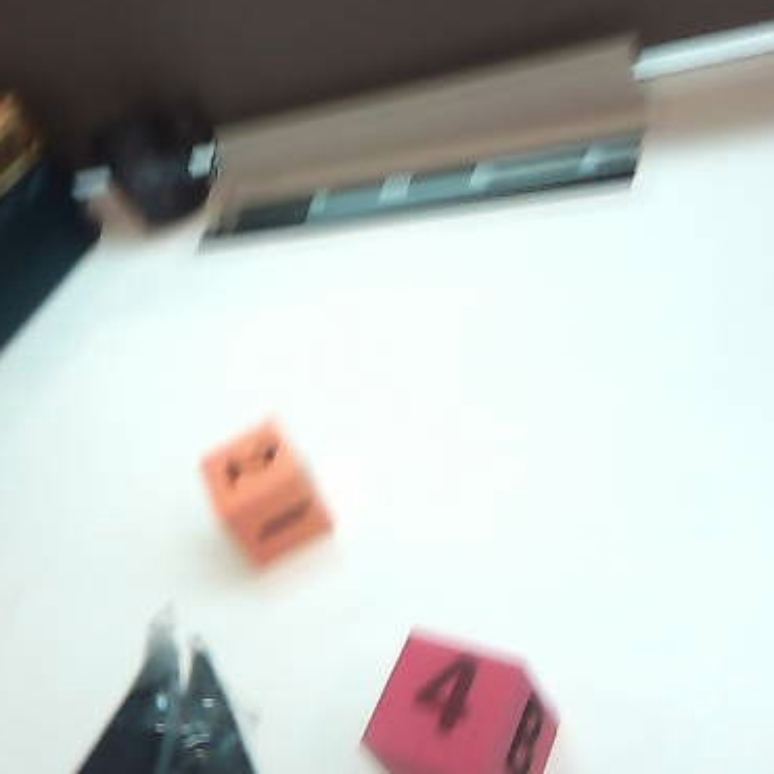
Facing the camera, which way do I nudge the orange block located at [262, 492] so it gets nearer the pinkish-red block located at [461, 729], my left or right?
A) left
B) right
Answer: A
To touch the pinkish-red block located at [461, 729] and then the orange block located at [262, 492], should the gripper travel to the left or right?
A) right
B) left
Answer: B
